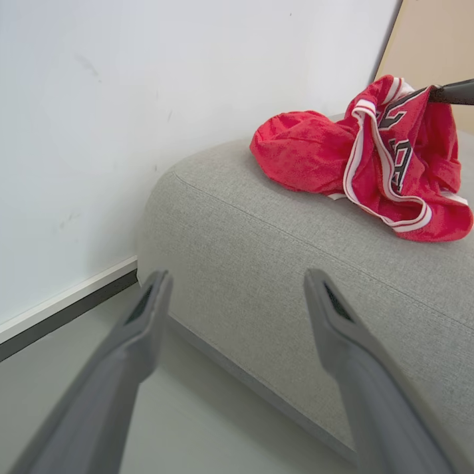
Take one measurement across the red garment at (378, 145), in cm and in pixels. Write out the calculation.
Actual size ~ 14.5 cm
Endpoints: (354, 202), (405, 83)
Size in the image = sqrt((405 - 354)**2 + (202 - 83)**2) = 129 px
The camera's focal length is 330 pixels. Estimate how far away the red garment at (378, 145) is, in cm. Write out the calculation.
Distance from the camera = focal length * actual size / size in the image = 330 * 14.5 / 129 = 37.1 cm
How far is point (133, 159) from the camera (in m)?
0.570
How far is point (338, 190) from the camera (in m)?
0.416
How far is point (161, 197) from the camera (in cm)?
48.9
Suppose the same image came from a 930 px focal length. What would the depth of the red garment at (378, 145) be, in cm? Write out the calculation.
Distance from the camera = focal length * actual size / size in the image = 930 * 14.5 / 129 = 104.5 cm
